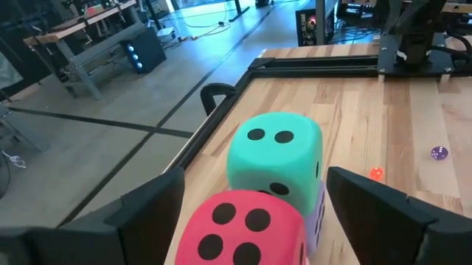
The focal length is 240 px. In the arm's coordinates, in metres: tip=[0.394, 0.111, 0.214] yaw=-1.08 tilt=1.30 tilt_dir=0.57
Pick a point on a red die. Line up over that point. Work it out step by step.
Red die: pixel (243, 228)
Spot straight below the gripper: (280, 247)
Offset right in the picture ≈ -0.023 m
Offset up in the picture ≈ 0.014 m
Picture right, in the arm's axes = (cos(yaw), sin(yaw)) = (cos(-1.08), sin(-1.08)) = (0.471, -0.882)
Picture up, in the arm's axes = (-sin(yaw), cos(yaw)) = (0.882, 0.471)
Move = offset right * picture right + offset up * picture up = -0.023 * (0.471, -0.882) + 0.014 * (0.882, 0.471) = (0.002, 0.027) m
New position = tip + move = (0.394, 0.111) + (0.002, 0.027) = (0.396, 0.138) m
Length of the move = sqrt(0.002^2 + 0.027^2) = 0.027 m
Lined up before the move (within 0.02 m)? 0.027 >= 0.02, so no
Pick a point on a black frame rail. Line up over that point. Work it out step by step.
Black frame rail: pixel (220, 117)
Spot straight below the gripper: (280, 247)
Offset right in the picture ≈ -0.102 m
Offset up in the picture ≈ 0.387 m
Picture right, in the arm's axes = (cos(yaw), sin(yaw)) = (cos(-1.08), sin(-1.08)) = (0.471, -0.882)
Picture up, in the arm's axes = (-sin(yaw), cos(yaw)) = (0.882, 0.471)
Move = offset right * picture right + offset up * picture up = -0.102 * (0.471, -0.882) + 0.387 * (0.882, 0.471) = (0.293, 0.272) m
New position = tip + move = (0.394, 0.111) + (0.293, 0.272) = (0.687, 0.383) m
Length of the move = sqrt(0.293^2 + 0.272^2) = 0.400 m
Lined up before the move (within 0.02 m)? 0.400 >= 0.02, so no
